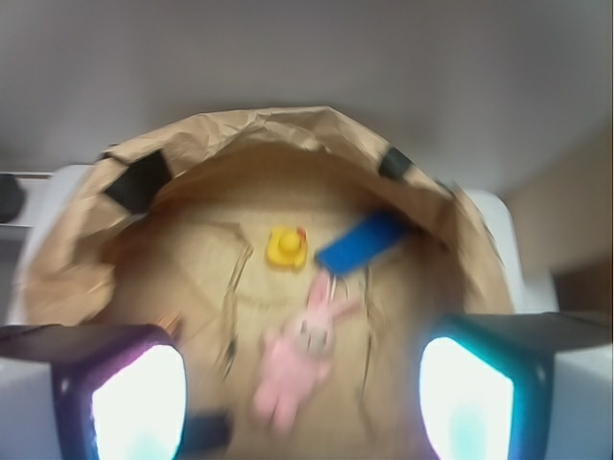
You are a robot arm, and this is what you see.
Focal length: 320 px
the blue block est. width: 27 mm
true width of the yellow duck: 30 mm
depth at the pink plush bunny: 210 mm
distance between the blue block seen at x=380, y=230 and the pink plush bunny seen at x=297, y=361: 116 mm
